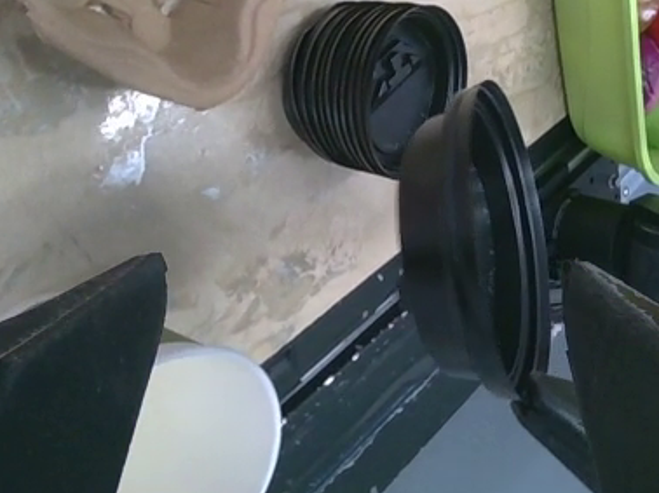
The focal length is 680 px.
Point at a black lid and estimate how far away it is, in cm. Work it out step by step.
Location: (469, 211)
Opposite edges: (468, 90), (477, 377)
Size in pixels = sqrt((477 - 468)^2 + (377 - 90)^2) = 287 px
Physical size ≈ 7.2 cm
Distance = focal length * physical size / size in pixels = 680 * 7.2 / 287 = 17.1 cm
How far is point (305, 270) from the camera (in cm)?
39.8
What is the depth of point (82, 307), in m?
0.11
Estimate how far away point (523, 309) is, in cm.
18.9
